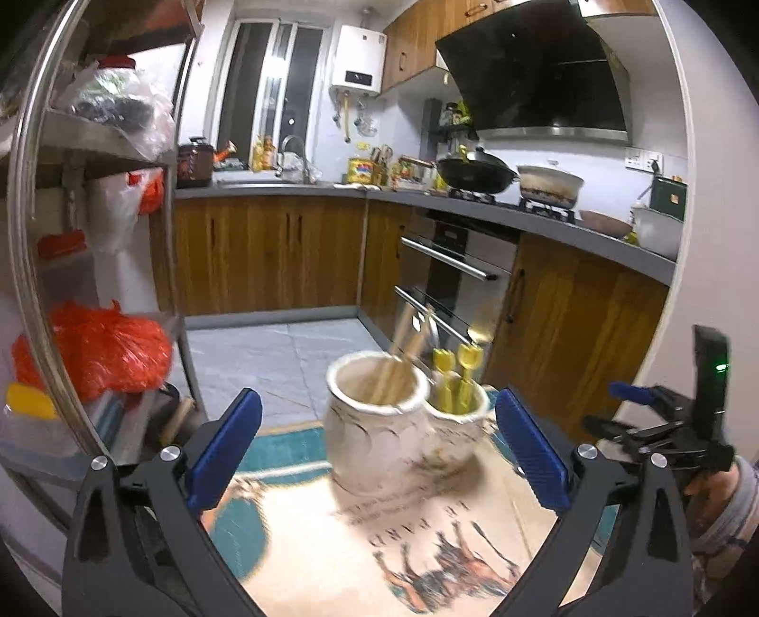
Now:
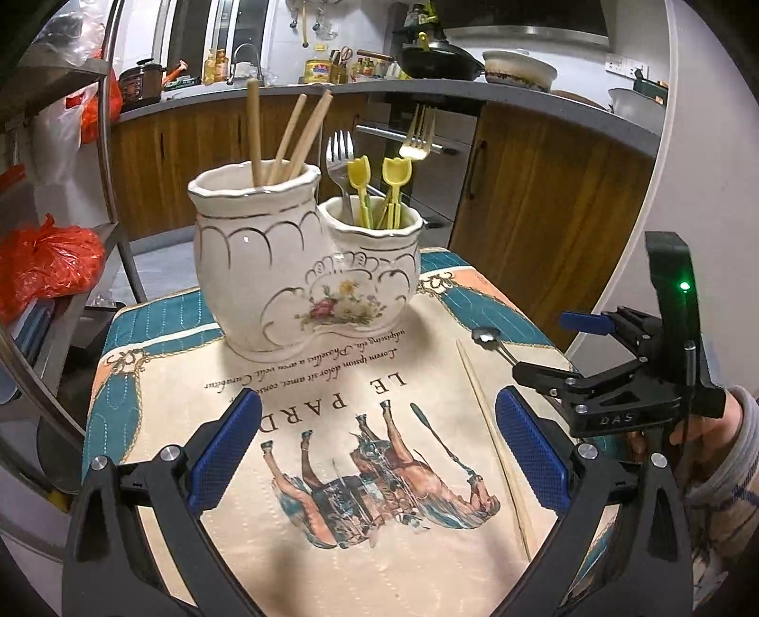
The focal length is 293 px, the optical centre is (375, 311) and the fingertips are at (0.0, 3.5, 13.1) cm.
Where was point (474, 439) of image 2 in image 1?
[513, 542]
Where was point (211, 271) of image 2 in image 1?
[352, 450]
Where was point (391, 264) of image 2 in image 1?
[466, 435]
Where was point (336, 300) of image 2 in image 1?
[427, 460]
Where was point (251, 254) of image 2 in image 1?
[385, 445]
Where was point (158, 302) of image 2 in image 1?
[263, 436]
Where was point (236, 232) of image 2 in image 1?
[378, 432]
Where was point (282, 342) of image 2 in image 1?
[386, 485]
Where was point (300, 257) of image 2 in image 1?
[413, 441]
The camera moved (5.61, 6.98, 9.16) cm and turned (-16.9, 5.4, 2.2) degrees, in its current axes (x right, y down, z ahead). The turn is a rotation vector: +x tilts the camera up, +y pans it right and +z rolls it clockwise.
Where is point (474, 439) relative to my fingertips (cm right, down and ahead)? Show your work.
In image 1: (513, 542)
Lens distortion: too large to triangulate
Estimated depth ≈ 18.0 cm
Right of the camera ≈ 6.8 cm
Down from the camera ≈ 8.8 cm
Offset = (right, down, depth) - fingertips = (6.8, 8.8, 18.0) - (0.0, 3.5, 13.1) = (6.8, 5.3, 4.9) cm
Between the fingers? no
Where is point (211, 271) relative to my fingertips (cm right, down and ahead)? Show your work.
In image 1: (352, 450)
Lens distortion: too large to triangulate
Estimated depth ≈ 15.1 cm
Right of the camera ≈ -9.6 cm
Down from the camera ≈ -2.3 cm
Offset = (right, down, depth) - fingertips = (-9.6, -2.3, 15.1) - (0.0, 3.5, 13.1) = (-9.6, -5.8, 2.0) cm
Between the fingers? no
